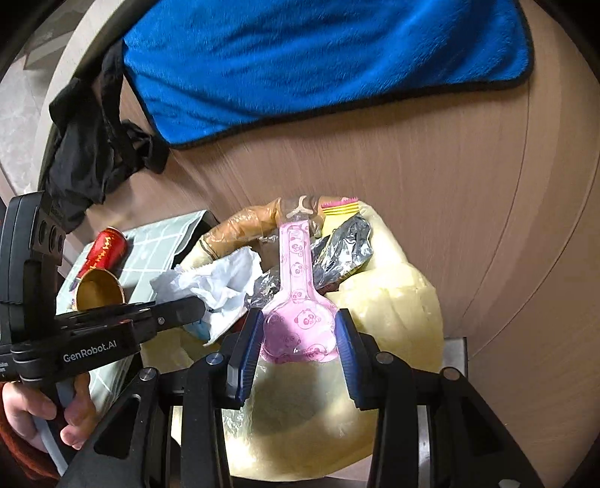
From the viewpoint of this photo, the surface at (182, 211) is 291 millimetres away.
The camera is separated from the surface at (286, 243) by 143 millimetres.
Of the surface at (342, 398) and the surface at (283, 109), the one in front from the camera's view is the surface at (342, 398).
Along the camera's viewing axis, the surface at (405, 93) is 120 millimetres out.
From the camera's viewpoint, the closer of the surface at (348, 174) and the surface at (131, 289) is the surface at (348, 174).
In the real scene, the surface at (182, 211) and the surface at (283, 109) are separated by 212 millimetres, point to point.
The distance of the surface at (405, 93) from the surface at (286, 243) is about 137 millimetres.
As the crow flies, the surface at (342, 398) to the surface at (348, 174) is 177 millimetres.
